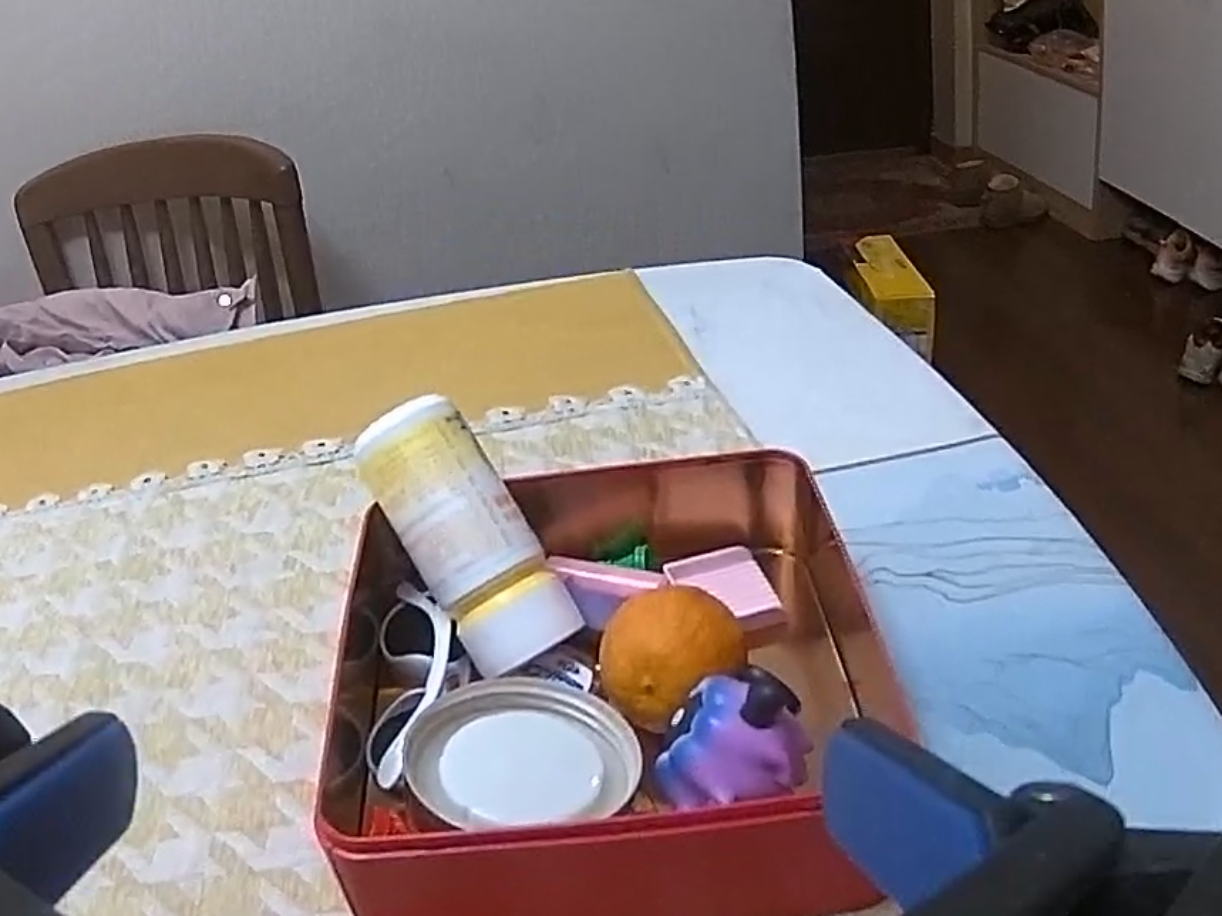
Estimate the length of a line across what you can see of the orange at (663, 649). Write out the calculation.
Actual span ~ 5.0 cm
Edges: (606, 695), (722, 604)
Apparent span = sqrt((722 - 606)**2 + (695 - 604)**2) = 147 px
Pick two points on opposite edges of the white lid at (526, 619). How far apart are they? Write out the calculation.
Actual span ~ 4.3 cm
Edges: (469, 652), (570, 594)
Apparent span = sqrt((570 - 469)**2 + (652 - 594)**2) = 116 px
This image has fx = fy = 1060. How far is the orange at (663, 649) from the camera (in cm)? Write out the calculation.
Distance = focal length * actual span / apparent span = 1060 * 5.0 / 147 = 36.1 cm
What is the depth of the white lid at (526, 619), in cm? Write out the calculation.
Distance = focal length * actual span / apparent span = 1060 * 4.3 / 116 = 39.3 cm
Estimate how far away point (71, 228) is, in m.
1.332
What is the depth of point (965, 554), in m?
0.448
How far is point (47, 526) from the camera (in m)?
0.574
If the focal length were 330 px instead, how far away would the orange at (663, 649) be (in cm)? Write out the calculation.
Distance = focal length * actual span / apparent span = 330 * 5.0 / 147 = 11.2 cm
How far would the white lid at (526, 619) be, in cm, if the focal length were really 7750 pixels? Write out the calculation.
Distance = focal length * actual span / apparent span = 7750 * 4.3 / 116 = 287.3 cm
